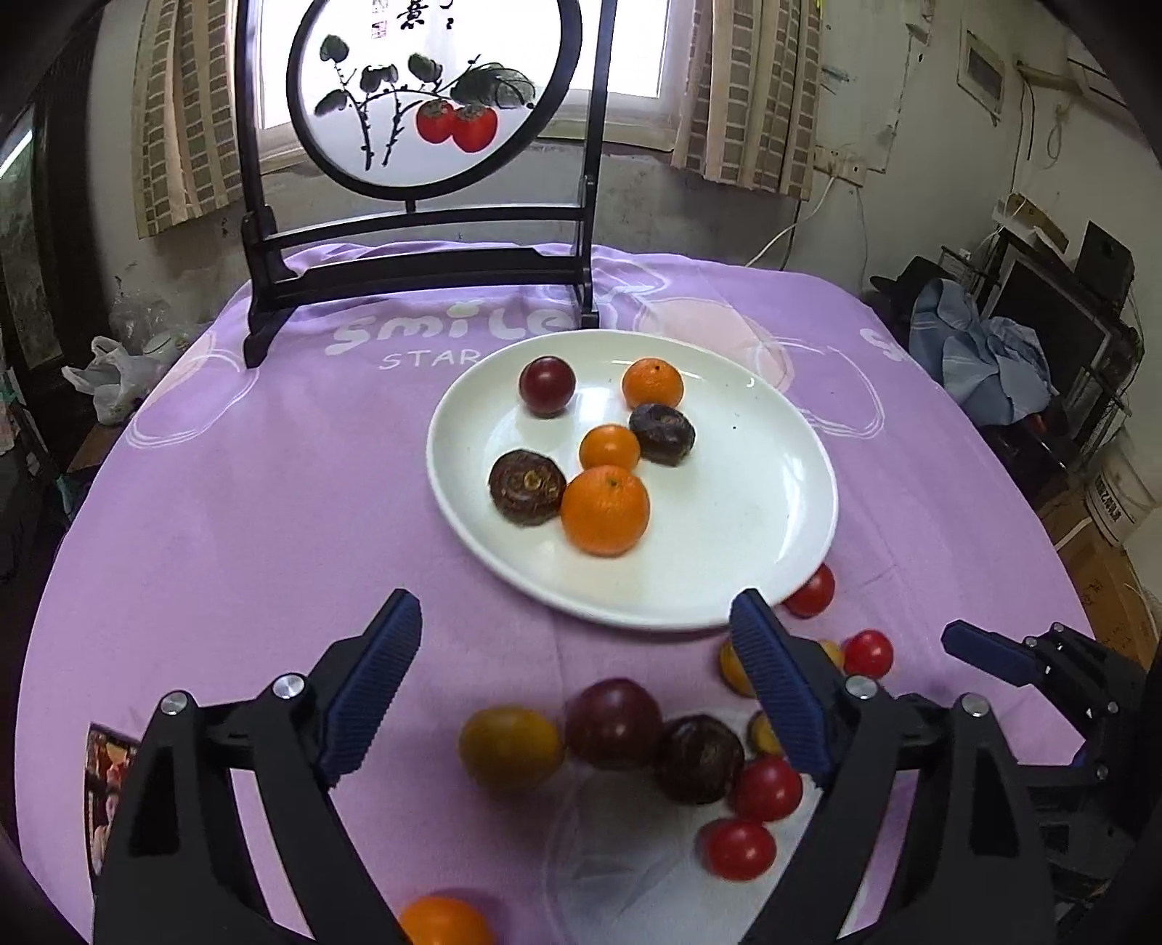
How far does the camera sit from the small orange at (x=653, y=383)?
12.0 inches
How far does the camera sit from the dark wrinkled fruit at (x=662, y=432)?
10.9 inches
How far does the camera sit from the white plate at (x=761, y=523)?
10.3 inches
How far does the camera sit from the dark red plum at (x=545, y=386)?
11.6 inches
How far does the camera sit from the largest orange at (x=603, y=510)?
8.6 inches
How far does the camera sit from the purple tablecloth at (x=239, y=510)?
9.2 inches
